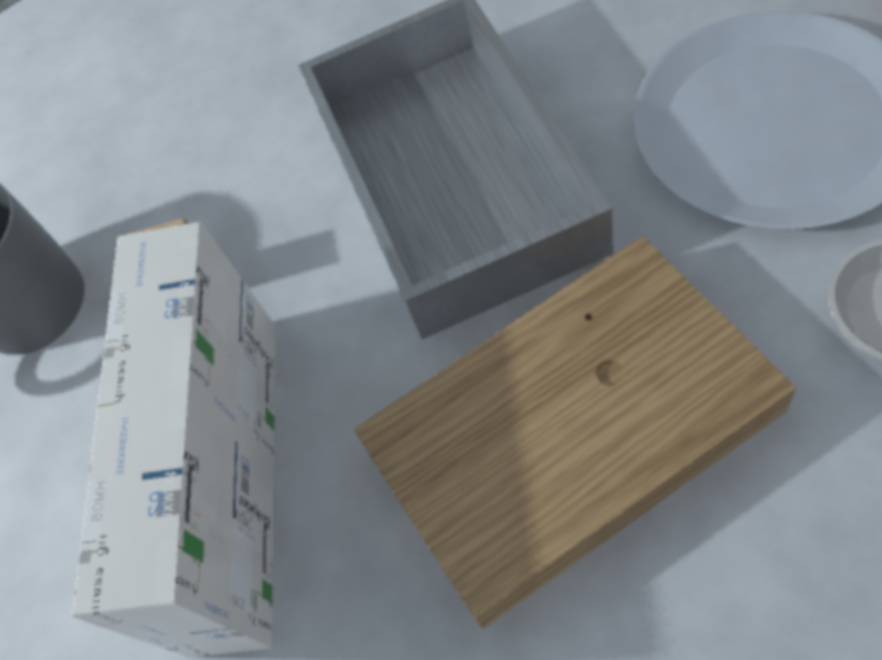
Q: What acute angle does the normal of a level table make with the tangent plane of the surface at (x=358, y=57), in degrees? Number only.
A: 1
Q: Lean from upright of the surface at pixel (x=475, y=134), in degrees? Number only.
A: 90
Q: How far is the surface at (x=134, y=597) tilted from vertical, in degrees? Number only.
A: 90
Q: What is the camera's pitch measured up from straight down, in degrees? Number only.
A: 29
